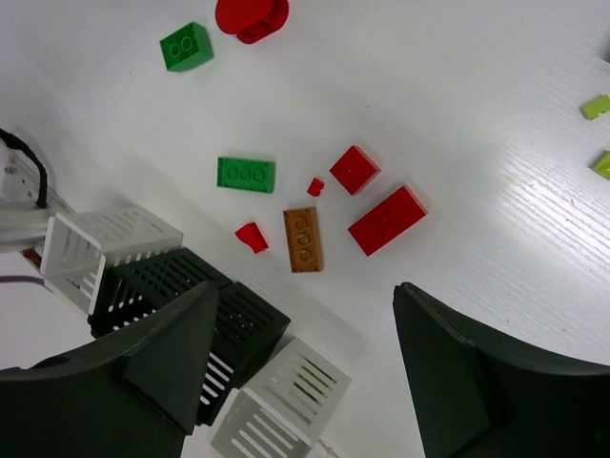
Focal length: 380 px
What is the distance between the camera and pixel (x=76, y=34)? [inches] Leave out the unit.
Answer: 18.2
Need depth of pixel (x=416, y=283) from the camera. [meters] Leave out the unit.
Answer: 0.342
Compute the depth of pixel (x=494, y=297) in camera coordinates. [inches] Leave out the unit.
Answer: 12.5
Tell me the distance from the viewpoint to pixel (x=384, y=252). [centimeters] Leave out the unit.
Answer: 34.9
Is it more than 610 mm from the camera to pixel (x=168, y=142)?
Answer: no
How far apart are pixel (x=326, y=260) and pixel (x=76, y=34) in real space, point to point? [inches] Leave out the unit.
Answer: 16.5
